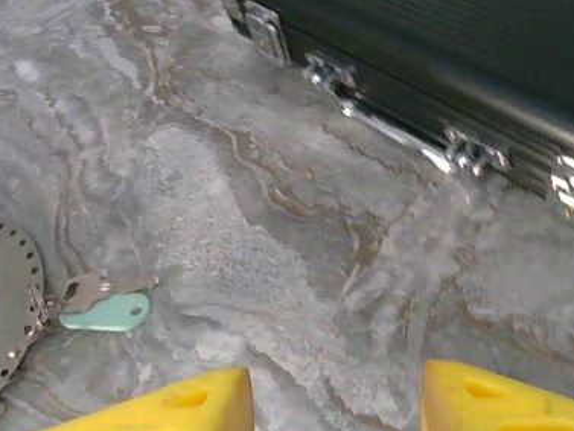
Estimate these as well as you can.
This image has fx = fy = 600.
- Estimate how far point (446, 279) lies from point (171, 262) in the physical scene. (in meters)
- 0.143 meters
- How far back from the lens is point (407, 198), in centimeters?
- 30.5 centimeters
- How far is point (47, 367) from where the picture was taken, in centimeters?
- 31.0 centimeters
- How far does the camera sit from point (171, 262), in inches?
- 12.7 inches
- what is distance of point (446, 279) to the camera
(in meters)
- 0.278 meters
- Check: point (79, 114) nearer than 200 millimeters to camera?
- no
